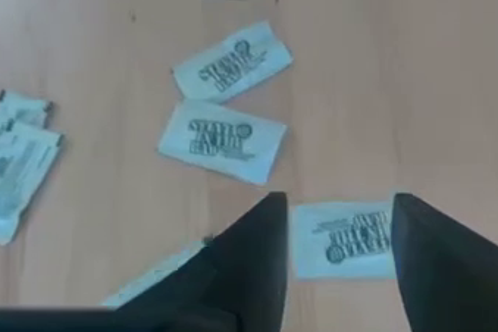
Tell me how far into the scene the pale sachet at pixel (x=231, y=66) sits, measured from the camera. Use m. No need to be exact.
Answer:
Depth: 0.27 metres.
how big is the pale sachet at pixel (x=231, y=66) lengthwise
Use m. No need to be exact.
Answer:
Somewhere around 0.06 metres.
